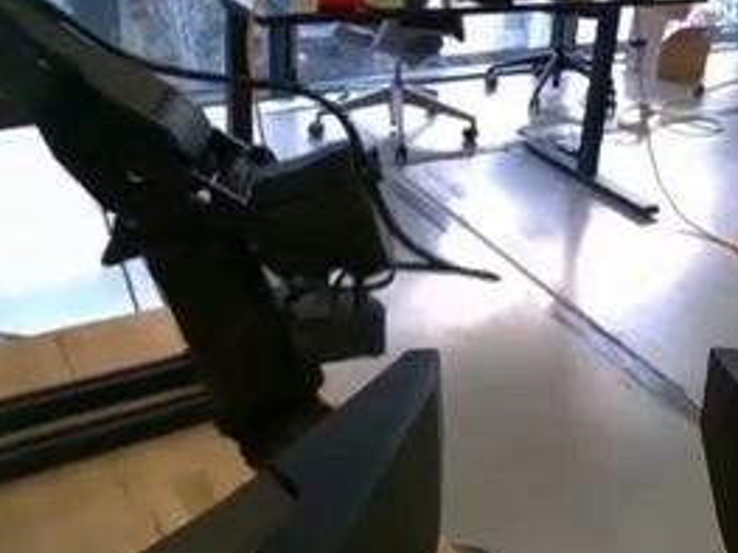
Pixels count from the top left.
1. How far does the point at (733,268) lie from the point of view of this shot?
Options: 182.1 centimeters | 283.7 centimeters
283.7 centimeters
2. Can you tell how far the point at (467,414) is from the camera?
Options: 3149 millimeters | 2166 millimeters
2166 millimeters
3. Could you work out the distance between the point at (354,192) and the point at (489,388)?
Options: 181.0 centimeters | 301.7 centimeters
181.0 centimeters
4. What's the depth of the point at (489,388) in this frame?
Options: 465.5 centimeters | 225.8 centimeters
225.8 centimeters
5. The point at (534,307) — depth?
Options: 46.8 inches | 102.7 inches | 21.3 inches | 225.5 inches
102.7 inches
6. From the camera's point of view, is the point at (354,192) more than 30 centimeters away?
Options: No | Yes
Yes
